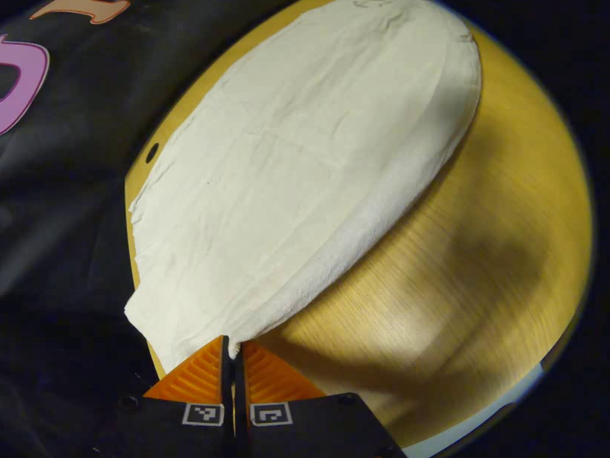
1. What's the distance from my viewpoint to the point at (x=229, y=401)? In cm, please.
Maybe 6.9 centimetres.
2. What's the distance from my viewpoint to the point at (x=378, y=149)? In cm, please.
Maybe 13.7 centimetres.
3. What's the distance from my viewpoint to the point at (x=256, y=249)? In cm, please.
Maybe 16.5 centimetres.
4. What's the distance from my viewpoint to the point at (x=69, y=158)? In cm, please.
Maybe 35.9 centimetres.
